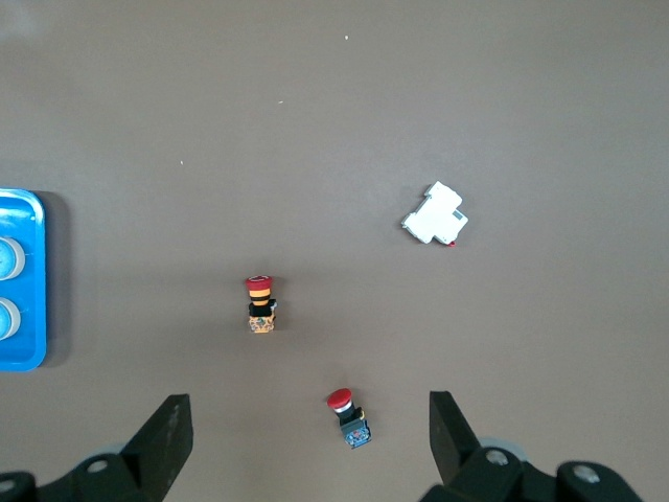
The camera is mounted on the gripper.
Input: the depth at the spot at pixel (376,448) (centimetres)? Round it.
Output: 60
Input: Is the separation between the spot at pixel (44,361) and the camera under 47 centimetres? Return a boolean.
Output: false
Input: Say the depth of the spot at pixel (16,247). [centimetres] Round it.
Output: 58
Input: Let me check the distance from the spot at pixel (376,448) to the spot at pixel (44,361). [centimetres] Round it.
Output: 52
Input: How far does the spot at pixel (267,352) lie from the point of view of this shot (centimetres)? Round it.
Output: 60
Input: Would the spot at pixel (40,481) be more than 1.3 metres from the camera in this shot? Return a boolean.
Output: false
